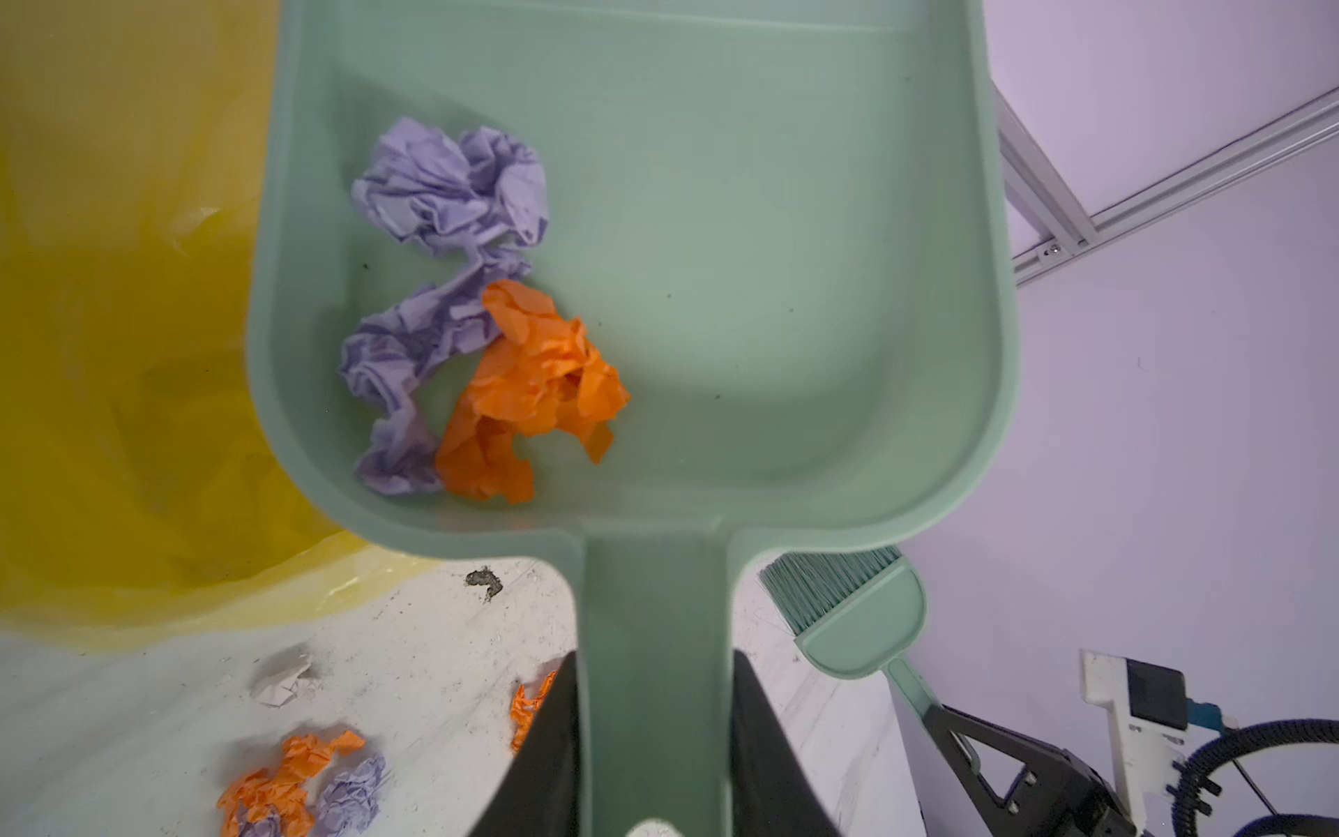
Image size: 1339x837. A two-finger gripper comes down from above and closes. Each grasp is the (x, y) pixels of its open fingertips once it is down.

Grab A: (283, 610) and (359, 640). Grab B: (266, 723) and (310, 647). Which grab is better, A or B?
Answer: B

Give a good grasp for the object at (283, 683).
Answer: [[235, 670], [319, 700]]

